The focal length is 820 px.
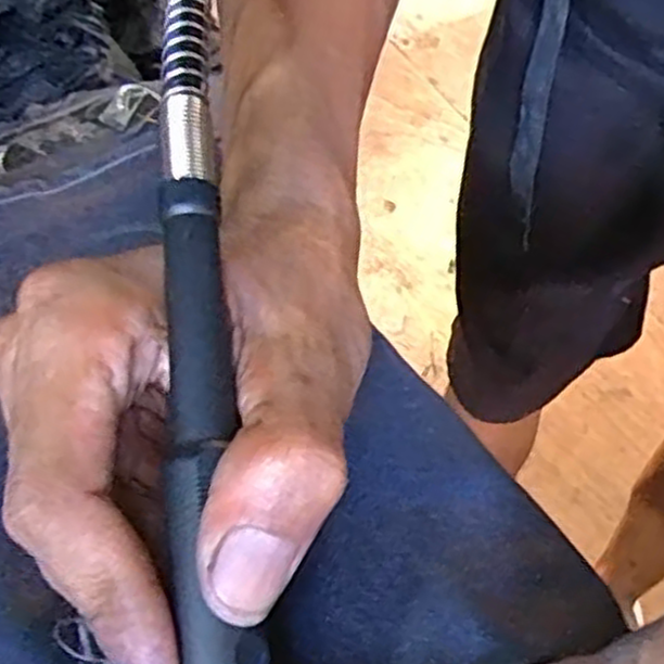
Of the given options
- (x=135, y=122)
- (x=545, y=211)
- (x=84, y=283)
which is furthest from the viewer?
(x=545, y=211)

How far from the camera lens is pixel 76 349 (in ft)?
0.557

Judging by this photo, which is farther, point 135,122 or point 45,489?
point 135,122

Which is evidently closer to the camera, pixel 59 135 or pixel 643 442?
pixel 59 135

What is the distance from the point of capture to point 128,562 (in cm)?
15.7

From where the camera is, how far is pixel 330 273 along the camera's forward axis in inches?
8.32

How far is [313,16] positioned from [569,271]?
353mm

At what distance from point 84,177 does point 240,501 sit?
220 mm

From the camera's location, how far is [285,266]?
20.6cm

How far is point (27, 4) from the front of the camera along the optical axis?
1.367 metres

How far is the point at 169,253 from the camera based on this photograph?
0.190 metres

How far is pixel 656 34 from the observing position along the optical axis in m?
0.444

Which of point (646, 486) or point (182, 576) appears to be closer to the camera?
point (182, 576)

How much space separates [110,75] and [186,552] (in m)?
1.561

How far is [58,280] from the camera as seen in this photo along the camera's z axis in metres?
0.178

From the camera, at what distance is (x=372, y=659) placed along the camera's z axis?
0.666 feet

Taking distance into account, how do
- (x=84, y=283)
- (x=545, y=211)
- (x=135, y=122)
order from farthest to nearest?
(x=545, y=211) > (x=135, y=122) > (x=84, y=283)

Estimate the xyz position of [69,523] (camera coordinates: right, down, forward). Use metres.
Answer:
(-0.050, 0.037, 0.156)

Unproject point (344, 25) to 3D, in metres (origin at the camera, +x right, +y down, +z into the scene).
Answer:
(0.004, -0.102, 0.285)

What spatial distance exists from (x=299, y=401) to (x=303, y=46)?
0.147m

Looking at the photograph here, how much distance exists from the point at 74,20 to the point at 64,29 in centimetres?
2.9

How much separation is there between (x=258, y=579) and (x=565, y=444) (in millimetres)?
1246

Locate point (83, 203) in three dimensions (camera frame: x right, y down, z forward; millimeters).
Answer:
(-96, -49, 325)
